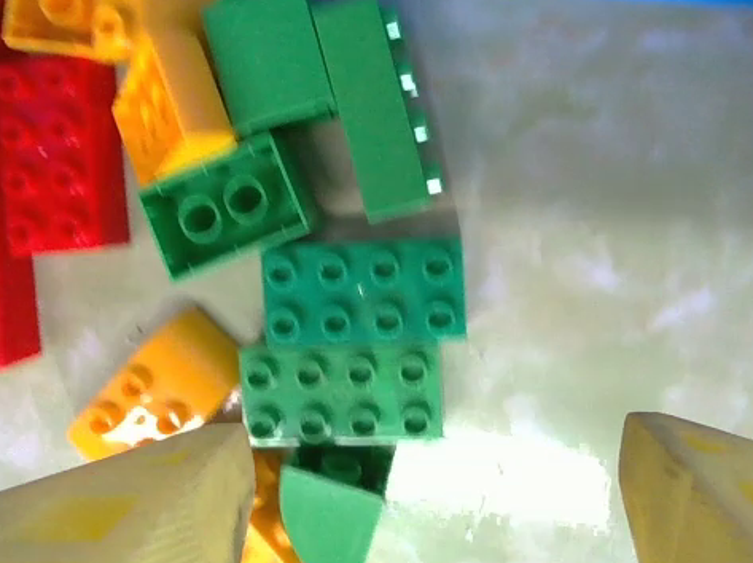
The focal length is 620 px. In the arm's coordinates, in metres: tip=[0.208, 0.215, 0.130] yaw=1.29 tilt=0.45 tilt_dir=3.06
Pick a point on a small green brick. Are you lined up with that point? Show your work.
Small green brick: at (263, 42)
Spot straight below the gripper: (464, 326)
Offset right in the image ≈ -0.056 m
Offset up in the image ≈ 0.086 m
Image right, in the arm's axes = (cos(yaw), sin(yaw)) = (cos(1.29), sin(1.29)) = (0.277, 0.961)
Image up, in the arm's axes = (-sin(yaw), cos(yaw)) = (-0.961, 0.277)
Move = offset right × image right + offset up × image up = -0.056 × (0.277, 0.961) + 0.086 × (-0.961, 0.277) = (-0.098, -0.030) m
Goal = tip + move = (0.208, 0.215) + (-0.098, -0.030) = (0.110, 0.185) m
Distance to move = √((-0.098)² + (-0.030)²) = 0.102 m
Lined up (within 0.02 m)? 0.102 ≥ 0.02, so no
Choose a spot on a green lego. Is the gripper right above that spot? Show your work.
Green lego: at (347, 291)
Spot straight below the gripper: (464, 326)
Offset right in the image ≈ -0.035 m
Offset up in the image ≈ 0.011 m
Image right, in the arm's axes = (cos(yaw), sin(yaw)) = (cos(1.29), sin(1.29)) = (0.277, 0.961)
Image up, in the arm's axes = (-sin(yaw), cos(yaw)) = (-0.961, 0.277)
Move = offset right × image right + offset up × image up = -0.035 × (0.277, 0.961) + 0.011 × (-0.961, 0.277) = (-0.020, -0.031) m
Goal = tip + move = (0.208, 0.215) + (-0.020, -0.031) = (0.188, 0.184) m
Distance to move = √((-0.020)² + (-0.031)²) = 0.037 m
Lined up (within 0.02 m)? 0.037 ≥ 0.02, so no
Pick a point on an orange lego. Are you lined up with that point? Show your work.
Orange lego: at (75, 2)
Spot straight below the gripper: (464, 326)
Offset right in the image ≈ -0.121 m
Offset up in the image ≈ 0.105 m
Image right, in the arm's axes = (cos(yaw), sin(yaw)) = (cos(1.29), sin(1.29)) = (0.277, 0.961)
Image up, in the arm's axes = (-sin(yaw), cos(yaw)) = (-0.961, 0.277)
Move = offset right × image right + offset up × image up = -0.121 × (0.277, 0.961) + 0.105 × (-0.961, 0.277) = (-0.134, -0.087) m
Goal = tip + move = (0.208, 0.215) + (-0.134, -0.087) = (0.074, 0.128) m
Distance to move = √((-0.134)² + (-0.087)²) = 0.160 m
Lined up (within 0.02 m)? 0.160 ≥ 0.02, so no
